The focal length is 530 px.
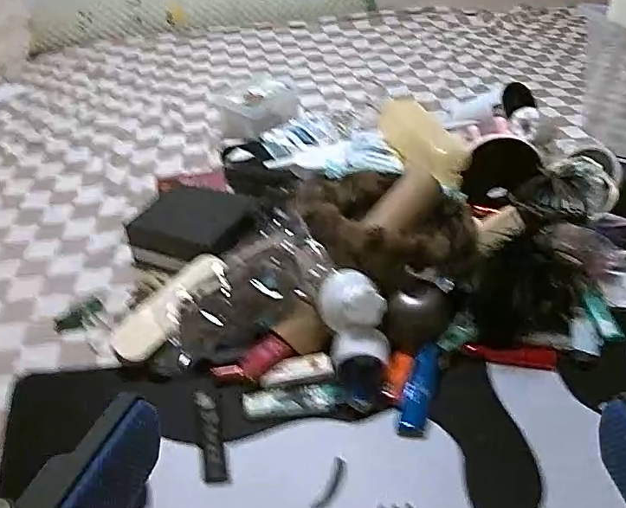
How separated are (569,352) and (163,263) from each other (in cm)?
39.8

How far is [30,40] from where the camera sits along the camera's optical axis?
3.645ft

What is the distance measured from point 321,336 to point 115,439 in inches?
13.24

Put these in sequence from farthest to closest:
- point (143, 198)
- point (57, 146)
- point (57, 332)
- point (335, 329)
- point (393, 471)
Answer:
point (57, 146) → point (143, 198) → point (57, 332) → point (335, 329) → point (393, 471)

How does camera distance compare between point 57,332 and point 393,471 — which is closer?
point 393,471

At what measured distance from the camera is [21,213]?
2.049ft

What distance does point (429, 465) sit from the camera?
1.122ft

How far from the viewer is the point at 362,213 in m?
0.478

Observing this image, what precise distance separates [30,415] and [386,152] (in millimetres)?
444

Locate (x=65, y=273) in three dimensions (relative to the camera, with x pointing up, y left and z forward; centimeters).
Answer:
(-2.2, 27.0, 53.4)

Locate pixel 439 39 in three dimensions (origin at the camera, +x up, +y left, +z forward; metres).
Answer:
(0.493, -0.281, 1.125)

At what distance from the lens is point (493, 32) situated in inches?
46.27

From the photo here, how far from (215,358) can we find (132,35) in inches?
41.42

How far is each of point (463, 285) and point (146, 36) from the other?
3.537 feet

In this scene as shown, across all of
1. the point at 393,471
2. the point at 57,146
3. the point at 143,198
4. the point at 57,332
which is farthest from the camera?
the point at 57,146

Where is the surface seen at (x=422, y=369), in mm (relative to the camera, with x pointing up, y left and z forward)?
(-91, -84, 401)

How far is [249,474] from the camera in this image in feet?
1.132

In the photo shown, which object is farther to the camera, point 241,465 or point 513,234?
point 513,234

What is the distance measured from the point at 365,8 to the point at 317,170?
93.4cm

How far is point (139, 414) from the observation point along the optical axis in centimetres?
10.4

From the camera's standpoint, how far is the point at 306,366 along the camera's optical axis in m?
0.411

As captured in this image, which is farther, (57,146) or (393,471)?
(57,146)

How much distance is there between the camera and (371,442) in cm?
36.4
